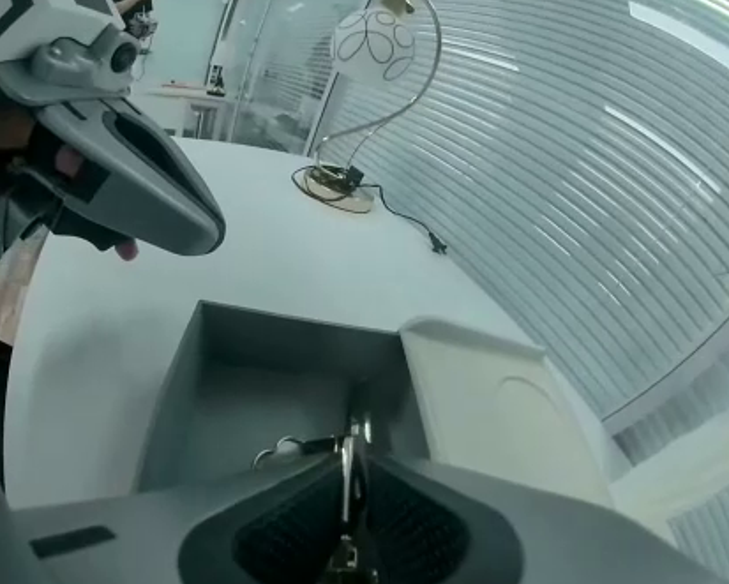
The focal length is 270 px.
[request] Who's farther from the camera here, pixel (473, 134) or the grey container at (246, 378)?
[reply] pixel (473, 134)
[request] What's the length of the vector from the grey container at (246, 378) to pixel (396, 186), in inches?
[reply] about 23.4 in
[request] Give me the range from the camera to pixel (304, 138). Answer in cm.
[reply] about 98.5 cm
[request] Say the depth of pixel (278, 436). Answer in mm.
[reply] about 151 mm
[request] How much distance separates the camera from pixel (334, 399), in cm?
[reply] about 18.5 cm
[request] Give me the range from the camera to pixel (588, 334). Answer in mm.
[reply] about 359 mm
